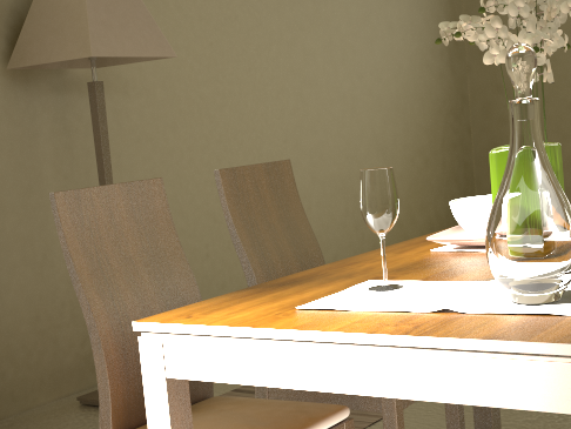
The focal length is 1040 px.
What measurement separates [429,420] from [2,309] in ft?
6.02

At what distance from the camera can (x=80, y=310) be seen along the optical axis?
15.5 ft

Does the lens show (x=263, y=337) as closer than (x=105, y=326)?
Yes

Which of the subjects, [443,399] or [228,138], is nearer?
[443,399]

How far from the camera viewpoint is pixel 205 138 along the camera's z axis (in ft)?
17.9

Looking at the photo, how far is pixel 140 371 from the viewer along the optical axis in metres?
2.37

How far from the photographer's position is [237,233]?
278 centimetres

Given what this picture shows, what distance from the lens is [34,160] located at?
4.53 m

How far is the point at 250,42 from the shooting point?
579 cm

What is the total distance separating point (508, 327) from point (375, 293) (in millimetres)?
419

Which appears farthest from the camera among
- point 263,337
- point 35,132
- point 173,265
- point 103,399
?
point 35,132

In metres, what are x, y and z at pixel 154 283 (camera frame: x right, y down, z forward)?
(-0.31, 0.16, 2.47)

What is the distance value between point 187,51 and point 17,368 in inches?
73.3

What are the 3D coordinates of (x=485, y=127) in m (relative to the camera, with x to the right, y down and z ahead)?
(1.54, -0.67, 7.97)

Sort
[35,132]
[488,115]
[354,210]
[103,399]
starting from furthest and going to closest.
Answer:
1. [488,115]
2. [354,210]
3. [35,132]
4. [103,399]

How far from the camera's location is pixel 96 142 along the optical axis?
441cm

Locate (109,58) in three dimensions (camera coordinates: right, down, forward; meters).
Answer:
(-0.78, -0.69, 4.66)

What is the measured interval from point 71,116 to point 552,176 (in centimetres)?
335

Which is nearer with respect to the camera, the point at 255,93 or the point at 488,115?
the point at 255,93

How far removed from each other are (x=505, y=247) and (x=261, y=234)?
4.13 feet

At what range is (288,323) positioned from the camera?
175 cm

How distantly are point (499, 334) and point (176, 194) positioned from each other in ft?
12.6

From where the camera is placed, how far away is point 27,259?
4488mm
